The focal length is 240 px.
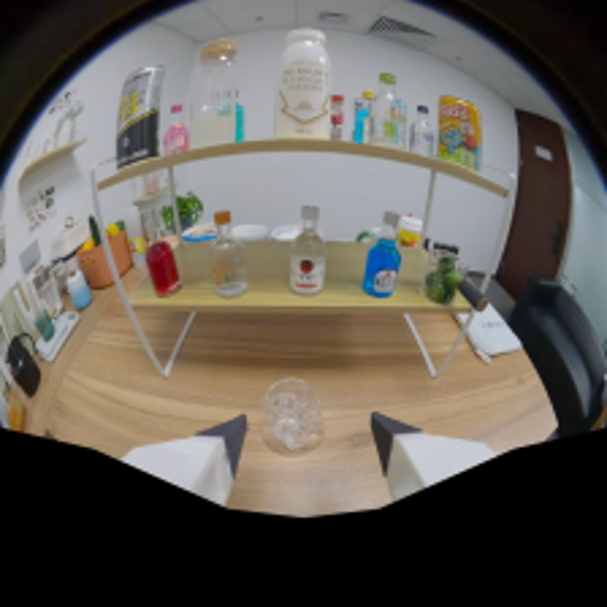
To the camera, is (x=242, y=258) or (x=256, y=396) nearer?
(x=242, y=258)

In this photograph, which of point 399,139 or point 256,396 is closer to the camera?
point 399,139

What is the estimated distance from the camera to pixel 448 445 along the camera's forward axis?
0.07 meters

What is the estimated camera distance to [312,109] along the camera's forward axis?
0.15 meters

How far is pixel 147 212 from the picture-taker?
1.884 ft

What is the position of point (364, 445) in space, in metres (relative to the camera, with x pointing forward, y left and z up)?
(0.274, -0.083, -0.191)

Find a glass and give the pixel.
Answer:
[288,415]

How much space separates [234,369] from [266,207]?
1821mm

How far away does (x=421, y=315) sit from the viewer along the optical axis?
50.6 centimetres

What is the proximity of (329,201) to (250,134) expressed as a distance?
0.91 metres

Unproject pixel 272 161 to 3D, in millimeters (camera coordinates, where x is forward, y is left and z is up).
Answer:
(1673, 256, 1181)

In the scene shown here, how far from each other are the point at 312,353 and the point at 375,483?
0.810ft

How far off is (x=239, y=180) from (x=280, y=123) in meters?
1.90

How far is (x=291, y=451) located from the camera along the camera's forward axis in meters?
0.26

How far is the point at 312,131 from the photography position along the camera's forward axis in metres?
0.16

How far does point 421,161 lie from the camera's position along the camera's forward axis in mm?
164

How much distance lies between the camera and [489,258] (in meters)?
2.18

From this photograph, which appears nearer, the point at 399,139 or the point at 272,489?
the point at 399,139
